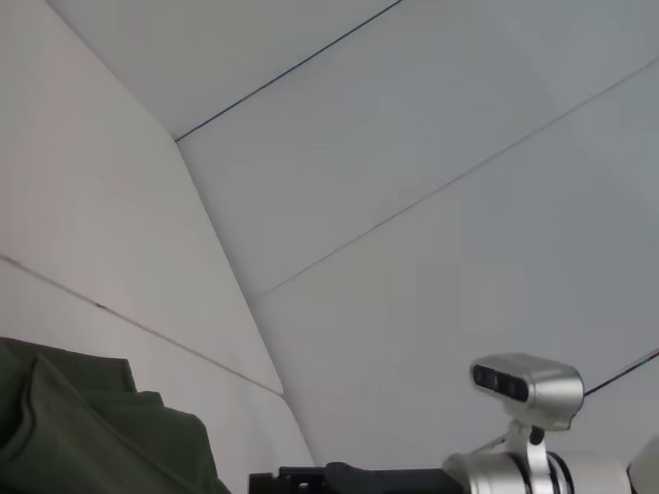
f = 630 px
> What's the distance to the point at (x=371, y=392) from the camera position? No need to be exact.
37 inches.
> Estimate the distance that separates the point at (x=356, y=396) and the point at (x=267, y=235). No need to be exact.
13 inches.
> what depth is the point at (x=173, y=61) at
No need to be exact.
43 inches.
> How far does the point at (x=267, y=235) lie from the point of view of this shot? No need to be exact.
43 inches.
